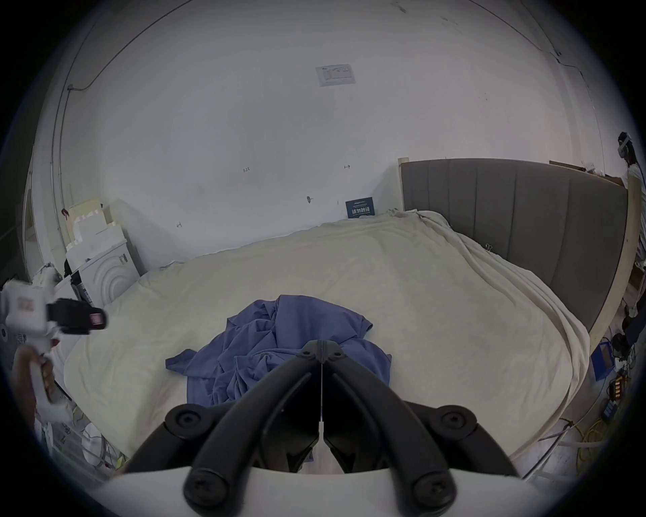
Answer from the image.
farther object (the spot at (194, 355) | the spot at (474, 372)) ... the spot at (194, 355)
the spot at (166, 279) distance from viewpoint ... 86.0 centimetres
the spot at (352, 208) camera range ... 118.2 centimetres
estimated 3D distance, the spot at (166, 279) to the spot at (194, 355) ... 79.1 centimetres
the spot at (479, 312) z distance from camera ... 30.3 centimetres
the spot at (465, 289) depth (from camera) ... 37.1 centimetres
